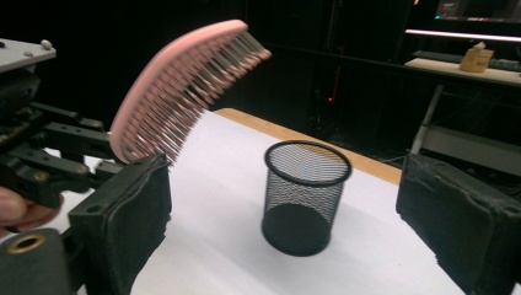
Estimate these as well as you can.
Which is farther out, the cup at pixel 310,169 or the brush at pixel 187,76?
the cup
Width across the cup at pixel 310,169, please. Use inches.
about 2.9 inches
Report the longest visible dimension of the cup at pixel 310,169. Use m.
about 0.126 metres
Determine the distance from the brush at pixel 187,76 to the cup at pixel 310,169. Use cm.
about 19.7 centimetres
